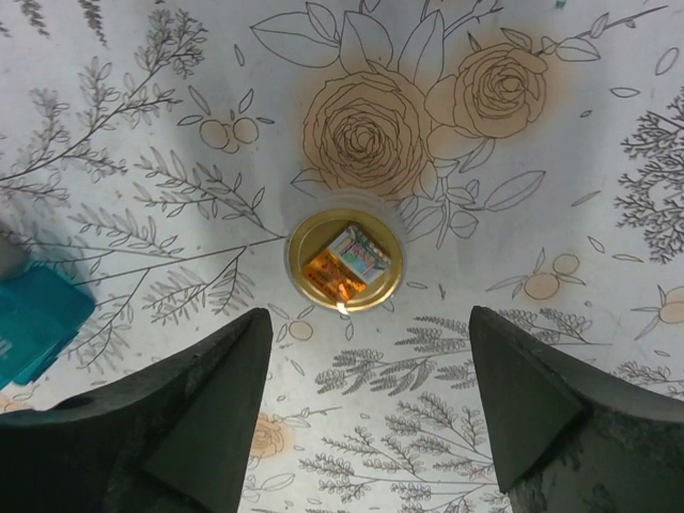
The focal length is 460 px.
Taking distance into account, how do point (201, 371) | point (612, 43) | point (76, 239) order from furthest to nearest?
point (76, 239) > point (612, 43) > point (201, 371)

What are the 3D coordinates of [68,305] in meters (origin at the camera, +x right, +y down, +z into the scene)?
(-0.101, 0.018, 0.176)

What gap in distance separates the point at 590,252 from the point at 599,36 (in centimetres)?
6.5

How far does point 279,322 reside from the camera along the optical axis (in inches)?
7.01

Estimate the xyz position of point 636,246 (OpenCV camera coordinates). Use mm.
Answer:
(96, -3, 143)

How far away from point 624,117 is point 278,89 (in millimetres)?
101

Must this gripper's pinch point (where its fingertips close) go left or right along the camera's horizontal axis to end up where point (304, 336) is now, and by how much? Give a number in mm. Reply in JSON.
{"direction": "left", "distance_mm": 23}

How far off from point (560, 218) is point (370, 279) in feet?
0.210

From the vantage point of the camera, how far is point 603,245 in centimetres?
14.5

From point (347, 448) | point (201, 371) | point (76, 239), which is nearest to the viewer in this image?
point (201, 371)

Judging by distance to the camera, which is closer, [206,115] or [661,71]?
[661,71]

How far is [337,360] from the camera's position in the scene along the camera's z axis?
182mm

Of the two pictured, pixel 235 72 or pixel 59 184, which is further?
pixel 59 184

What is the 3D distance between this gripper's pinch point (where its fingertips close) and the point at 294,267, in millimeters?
29

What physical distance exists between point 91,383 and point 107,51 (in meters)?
0.140

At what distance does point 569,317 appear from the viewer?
159 mm

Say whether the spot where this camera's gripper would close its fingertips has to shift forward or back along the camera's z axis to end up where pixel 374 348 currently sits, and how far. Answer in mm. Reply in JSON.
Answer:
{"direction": "forward", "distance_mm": 28}

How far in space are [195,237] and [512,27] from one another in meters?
0.121

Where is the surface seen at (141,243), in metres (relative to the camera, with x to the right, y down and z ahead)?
(-0.072, -0.005, 0.171)

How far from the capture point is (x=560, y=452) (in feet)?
0.246

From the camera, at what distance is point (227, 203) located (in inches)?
6.26

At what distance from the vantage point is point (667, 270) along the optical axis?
0.145 meters

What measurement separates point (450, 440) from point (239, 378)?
0.378 feet

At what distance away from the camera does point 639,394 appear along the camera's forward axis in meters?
0.076

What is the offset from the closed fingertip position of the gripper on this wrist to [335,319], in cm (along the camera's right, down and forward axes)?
(-1.1, 0.3, 2.5)

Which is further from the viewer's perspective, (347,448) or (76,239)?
(347,448)

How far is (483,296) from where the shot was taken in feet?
0.525
